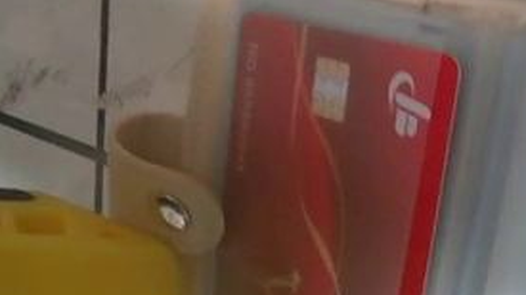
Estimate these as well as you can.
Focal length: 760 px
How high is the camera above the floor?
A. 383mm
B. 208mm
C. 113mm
C.
